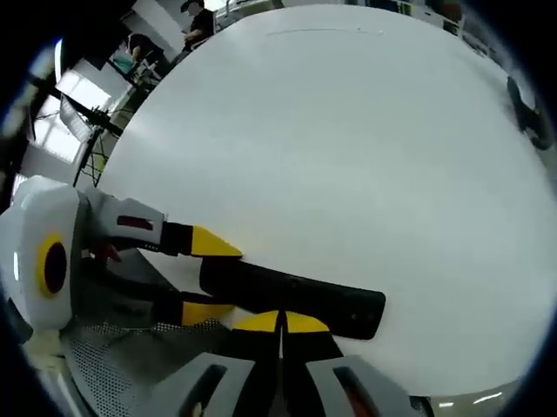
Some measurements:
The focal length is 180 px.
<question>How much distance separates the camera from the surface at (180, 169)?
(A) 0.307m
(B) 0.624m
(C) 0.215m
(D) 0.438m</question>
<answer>(C) 0.215m</answer>
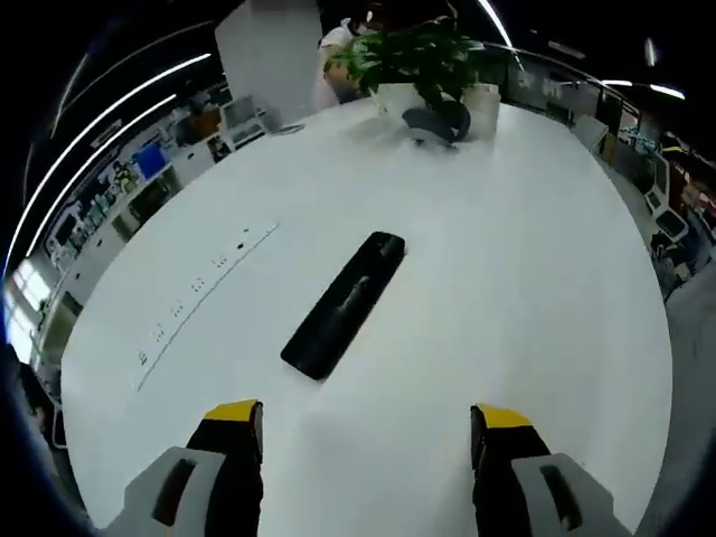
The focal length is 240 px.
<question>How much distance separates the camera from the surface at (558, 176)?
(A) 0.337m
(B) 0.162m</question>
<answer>(A) 0.337m</answer>
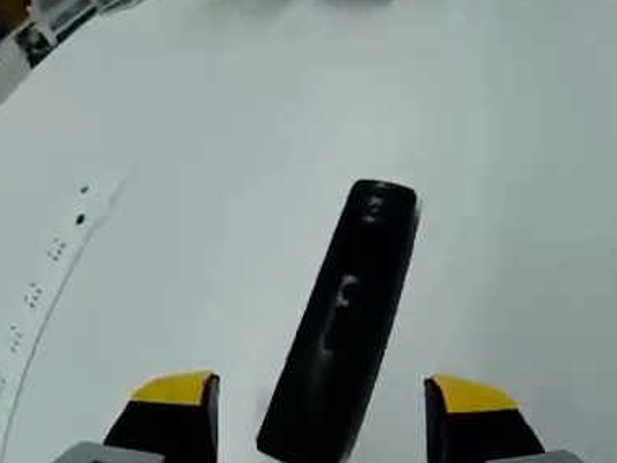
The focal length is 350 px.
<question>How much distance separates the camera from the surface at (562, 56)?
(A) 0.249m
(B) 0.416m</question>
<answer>(A) 0.249m</answer>
